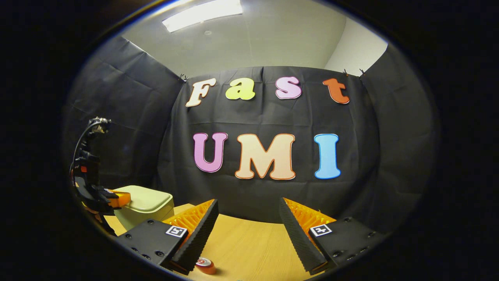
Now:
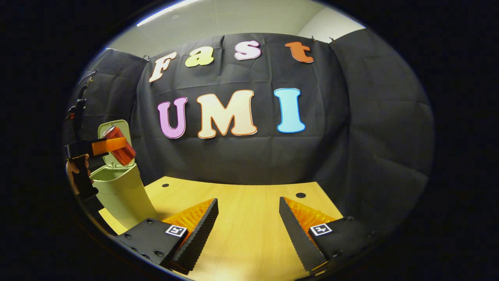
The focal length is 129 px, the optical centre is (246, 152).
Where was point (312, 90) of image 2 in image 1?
[348, 134]
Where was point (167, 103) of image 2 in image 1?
[205, 135]
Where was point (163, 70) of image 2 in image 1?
[201, 97]
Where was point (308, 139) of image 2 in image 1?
[342, 184]
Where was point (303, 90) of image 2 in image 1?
[341, 135]
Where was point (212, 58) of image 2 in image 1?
[253, 93]
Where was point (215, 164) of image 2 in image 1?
[248, 204]
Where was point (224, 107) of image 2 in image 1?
[265, 150]
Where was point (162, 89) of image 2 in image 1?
[200, 118]
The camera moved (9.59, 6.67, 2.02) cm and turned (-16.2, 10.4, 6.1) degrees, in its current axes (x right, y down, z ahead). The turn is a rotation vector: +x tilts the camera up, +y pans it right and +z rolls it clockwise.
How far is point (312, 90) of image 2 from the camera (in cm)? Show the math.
Match in image 1: (348, 134)
Lens distortion: too large to triangulate
Estimated depth ≈ 65.0 cm
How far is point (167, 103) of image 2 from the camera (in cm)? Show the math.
Match in image 1: (205, 135)
Lens distortion: too large to triangulate
Estimated depth ≈ 80.5 cm
